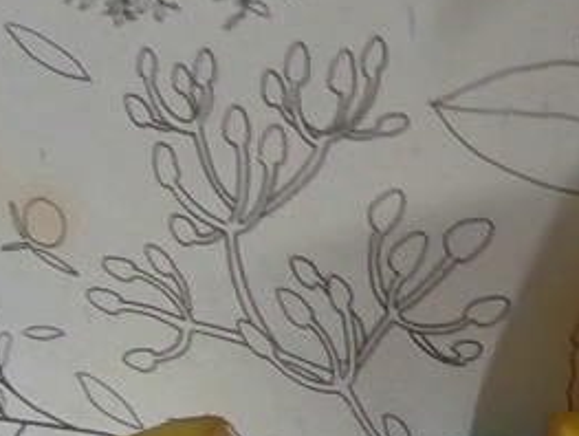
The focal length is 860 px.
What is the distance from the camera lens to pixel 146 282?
115 millimetres

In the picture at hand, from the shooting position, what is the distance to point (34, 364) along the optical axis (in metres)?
0.13

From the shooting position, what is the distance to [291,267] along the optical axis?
0.10m

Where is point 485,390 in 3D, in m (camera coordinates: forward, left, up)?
(0.099, -0.023, -0.020)

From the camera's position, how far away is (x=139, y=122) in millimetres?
109

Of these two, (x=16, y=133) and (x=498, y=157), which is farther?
(x=16, y=133)

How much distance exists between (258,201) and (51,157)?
0.100 feet

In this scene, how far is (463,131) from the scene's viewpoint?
9.2 centimetres

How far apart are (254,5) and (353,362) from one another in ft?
0.14

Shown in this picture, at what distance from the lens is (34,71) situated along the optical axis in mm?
114

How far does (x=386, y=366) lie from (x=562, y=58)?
42mm

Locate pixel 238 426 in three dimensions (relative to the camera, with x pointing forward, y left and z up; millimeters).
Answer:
(115, 6, -26)

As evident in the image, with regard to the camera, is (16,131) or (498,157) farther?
(16,131)

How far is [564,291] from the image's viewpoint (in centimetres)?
9.2

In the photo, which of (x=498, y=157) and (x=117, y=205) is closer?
(x=498, y=157)

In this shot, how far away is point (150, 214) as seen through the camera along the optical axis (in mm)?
112

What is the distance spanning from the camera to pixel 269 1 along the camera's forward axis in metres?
0.10

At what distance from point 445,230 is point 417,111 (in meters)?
0.01

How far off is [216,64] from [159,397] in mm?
46

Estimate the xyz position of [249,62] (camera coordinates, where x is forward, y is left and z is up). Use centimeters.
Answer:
(10.1, 0.5, 1.8)

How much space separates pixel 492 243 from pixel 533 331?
0.036 ft
